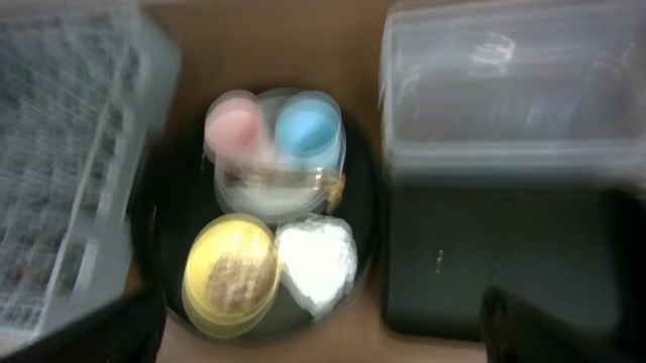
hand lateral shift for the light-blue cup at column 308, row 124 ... 1.6 cm left
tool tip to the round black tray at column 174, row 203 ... 44.7 cm
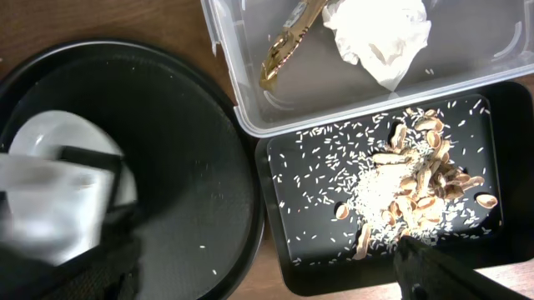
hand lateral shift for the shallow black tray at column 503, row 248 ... 26.8 cm right
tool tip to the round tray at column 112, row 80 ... 31.1 cm
